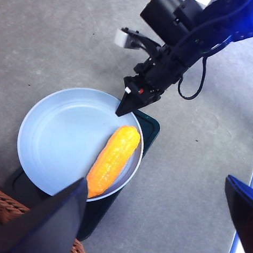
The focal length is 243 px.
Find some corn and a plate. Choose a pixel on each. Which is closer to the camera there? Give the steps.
Corn: at (113, 159), depth: about 41.4 cm
Plate: at (63, 135), depth: about 46.4 cm
Depths: 41.4 < 46.4
Closer: corn
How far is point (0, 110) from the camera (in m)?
0.48
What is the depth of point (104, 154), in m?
0.42
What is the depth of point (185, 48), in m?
0.36
